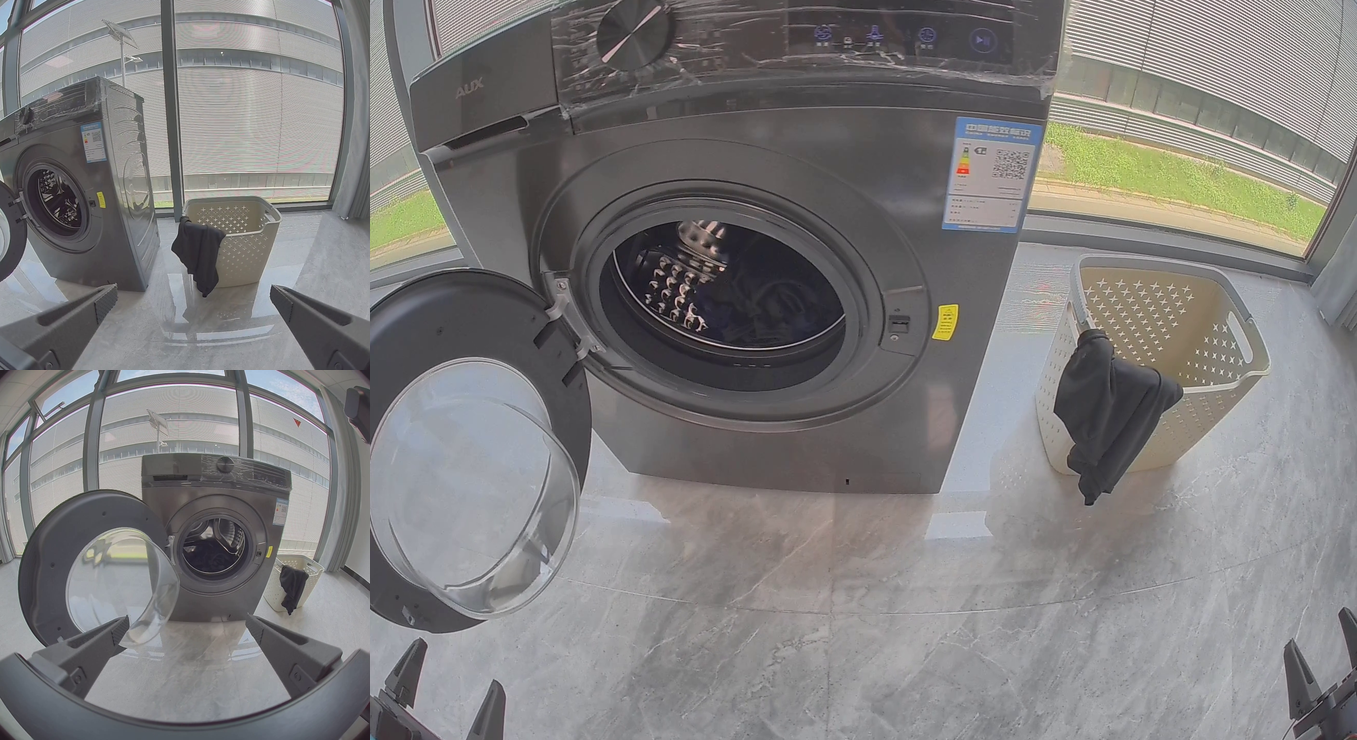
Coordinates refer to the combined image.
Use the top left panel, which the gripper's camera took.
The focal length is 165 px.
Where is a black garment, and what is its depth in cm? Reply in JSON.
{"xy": [198, 252], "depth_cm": 54.6}
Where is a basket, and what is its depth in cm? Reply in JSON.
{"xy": [242, 239], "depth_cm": 57.2}
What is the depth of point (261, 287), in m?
0.678
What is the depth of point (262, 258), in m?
0.626
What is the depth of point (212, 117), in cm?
107.5
